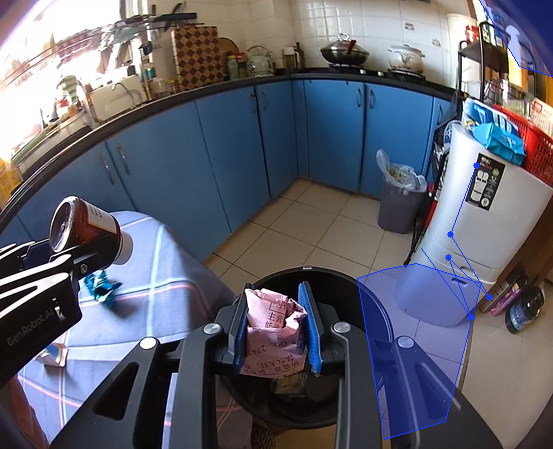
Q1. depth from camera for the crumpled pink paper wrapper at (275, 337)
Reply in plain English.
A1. About 7.9 cm.

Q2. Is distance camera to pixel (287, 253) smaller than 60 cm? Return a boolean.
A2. False

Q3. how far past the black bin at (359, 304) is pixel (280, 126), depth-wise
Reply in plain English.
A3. Around 85.5 cm deeper.

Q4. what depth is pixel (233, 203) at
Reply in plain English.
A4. Roughly 107.1 cm from the viewpoint.

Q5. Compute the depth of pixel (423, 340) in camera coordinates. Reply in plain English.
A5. The depth is 62.6 cm.

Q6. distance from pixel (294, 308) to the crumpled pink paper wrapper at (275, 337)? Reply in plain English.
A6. It's about 2.0 cm.

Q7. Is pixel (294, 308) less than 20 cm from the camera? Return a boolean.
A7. True

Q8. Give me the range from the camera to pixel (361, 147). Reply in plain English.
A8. Roughly 110.9 cm from the viewpoint.

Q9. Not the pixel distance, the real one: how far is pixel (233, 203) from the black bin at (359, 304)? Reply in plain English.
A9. Best guess: 89.7 cm.

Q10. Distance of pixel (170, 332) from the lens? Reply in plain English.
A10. It's about 17.6 cm away.

